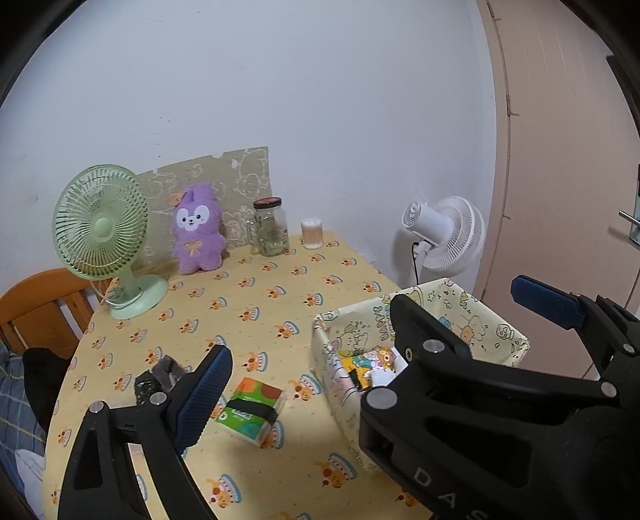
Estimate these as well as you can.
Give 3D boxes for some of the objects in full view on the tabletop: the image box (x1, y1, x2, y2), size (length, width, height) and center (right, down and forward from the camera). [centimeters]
- green tissue pack: [216, 377, 286, 446]; [7.0, 6.5, 2.6]; [-7.3, 17.2, 23.0] cm

